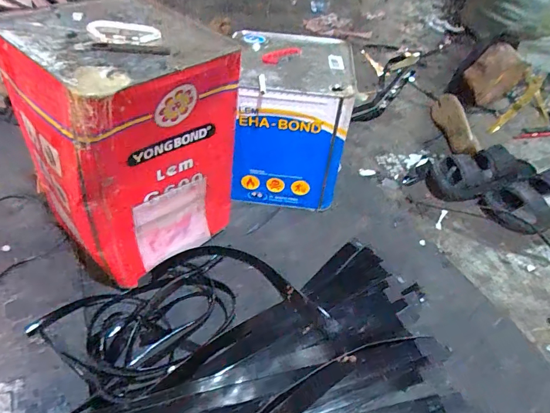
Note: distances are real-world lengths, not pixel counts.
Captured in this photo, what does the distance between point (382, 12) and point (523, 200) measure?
3.739 ft

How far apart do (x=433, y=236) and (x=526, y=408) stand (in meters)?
0.324

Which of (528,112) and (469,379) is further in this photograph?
(528,112)

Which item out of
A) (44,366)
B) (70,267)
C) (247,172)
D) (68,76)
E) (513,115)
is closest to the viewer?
(68,76)

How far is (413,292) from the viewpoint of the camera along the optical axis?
0.650 m

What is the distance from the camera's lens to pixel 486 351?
58.3cm

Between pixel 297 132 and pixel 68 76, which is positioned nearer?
pixel 68 76

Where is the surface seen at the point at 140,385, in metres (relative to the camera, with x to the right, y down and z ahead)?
(-0.181, 0.241, 0.506)

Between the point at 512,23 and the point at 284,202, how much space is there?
1.120 metres

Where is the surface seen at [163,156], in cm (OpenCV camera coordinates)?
(-16.0, -7.2, 53.7)

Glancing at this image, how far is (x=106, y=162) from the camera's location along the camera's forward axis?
460 millimetres

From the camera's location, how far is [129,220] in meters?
0.562

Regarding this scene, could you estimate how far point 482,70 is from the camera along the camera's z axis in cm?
105.3

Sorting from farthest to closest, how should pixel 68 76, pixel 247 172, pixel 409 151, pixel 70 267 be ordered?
pixel 409 151, pixel 247 172, pixel 70 267, pixel 68 76

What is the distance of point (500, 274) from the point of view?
0.715m

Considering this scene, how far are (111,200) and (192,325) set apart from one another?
22.1cm

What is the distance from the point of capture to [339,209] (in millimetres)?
766

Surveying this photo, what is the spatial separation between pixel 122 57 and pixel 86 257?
1.180ft

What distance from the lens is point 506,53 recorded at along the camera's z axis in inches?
40.54

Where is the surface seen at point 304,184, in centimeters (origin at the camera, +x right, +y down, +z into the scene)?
(5.6, -4.3, 72.9)

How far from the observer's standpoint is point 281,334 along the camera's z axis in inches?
22.94

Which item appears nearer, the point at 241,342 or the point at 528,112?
the point at 241,342
